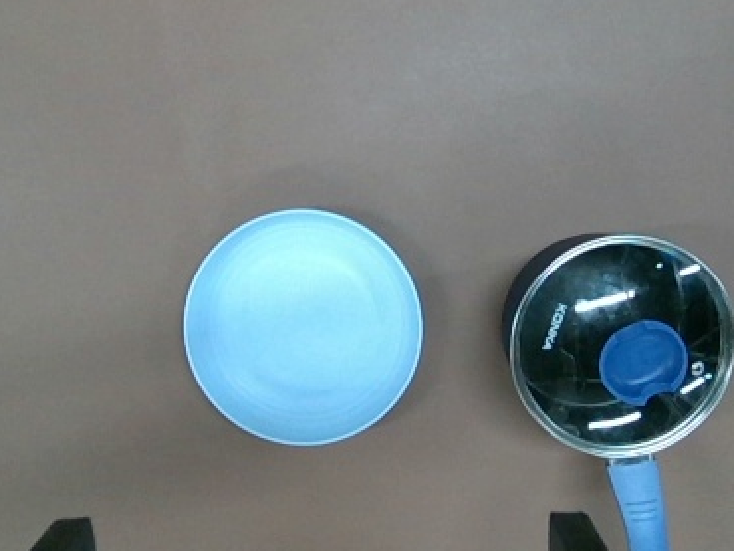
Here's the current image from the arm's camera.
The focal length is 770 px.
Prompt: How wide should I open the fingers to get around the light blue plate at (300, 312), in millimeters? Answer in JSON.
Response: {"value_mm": 200}

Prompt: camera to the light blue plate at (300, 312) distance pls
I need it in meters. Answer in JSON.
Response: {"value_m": 0.666}

